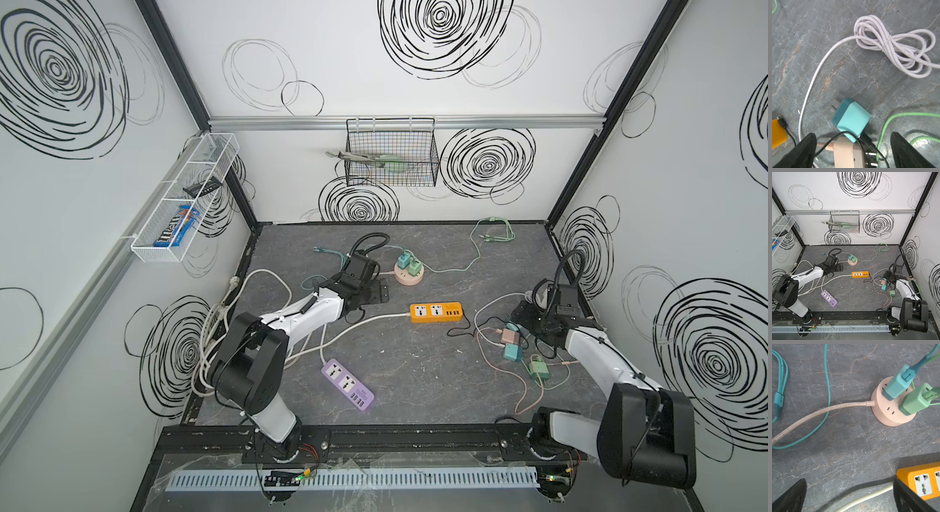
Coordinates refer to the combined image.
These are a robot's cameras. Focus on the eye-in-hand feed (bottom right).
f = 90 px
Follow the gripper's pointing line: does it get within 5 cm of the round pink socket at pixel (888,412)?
No
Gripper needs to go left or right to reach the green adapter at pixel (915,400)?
Right
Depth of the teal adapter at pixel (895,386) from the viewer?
16 cm
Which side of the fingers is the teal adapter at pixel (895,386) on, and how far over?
Right 8 cm
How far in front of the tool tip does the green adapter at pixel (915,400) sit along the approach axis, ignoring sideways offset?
10 cm
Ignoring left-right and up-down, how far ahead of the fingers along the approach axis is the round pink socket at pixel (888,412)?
12 cm
